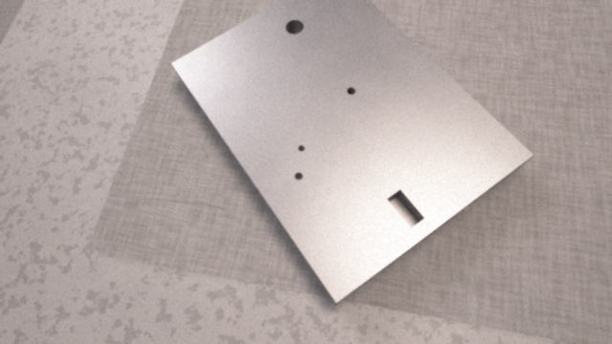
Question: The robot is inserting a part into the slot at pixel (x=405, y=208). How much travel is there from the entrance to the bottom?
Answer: about 1.6 centimetres

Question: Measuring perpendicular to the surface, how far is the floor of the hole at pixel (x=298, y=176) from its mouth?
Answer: about 0.8 centimetres

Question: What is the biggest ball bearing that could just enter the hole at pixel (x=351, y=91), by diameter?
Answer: about 0.6 centimetres

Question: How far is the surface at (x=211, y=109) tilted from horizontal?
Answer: about 1 deg

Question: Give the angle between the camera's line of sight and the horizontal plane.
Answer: about 68 deg

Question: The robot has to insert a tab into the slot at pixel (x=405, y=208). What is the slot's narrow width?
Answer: about 1.1 centimetres

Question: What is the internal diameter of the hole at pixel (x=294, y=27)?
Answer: about 1.3 centimetres

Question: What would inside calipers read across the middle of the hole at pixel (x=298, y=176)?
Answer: about 0.5 centimetres

